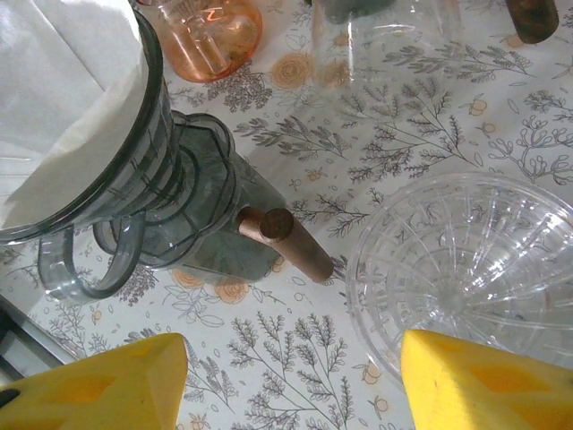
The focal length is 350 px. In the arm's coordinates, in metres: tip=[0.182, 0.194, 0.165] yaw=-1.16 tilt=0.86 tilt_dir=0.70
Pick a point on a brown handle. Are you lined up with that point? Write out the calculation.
Brown handle: at (275, 228)
Spot straight below the gripper: (367, 348)
Gap right in the picture ≈ -0.027 m
Gap up in the picture ≈ 0.055 m
Picture right, in the arm's axes = (cos(yaw), sin(yaw)) = (cos(-1.16), sin(-1.16)) = (0.399, -0.917)
Picture up, in the arm's axes = (-sin(yaw), cos(yaw)) = (0.917, 0.399)
Move = gap right × picture right + gap up × picture up = -0.027 × (0.399, -0.917) + 0.055 × (0.917, 0.399) = (0.040, 0.047) m
Goal = tip + move = (0.182, 0.194) + (0.040, 0.047) = (0.222, 0.241) m
Length of the move = √(0.040² + 0.047²) = 0.062 m
Lined up (within 0.02 m)? 0.062 ≥ 0.02, so no
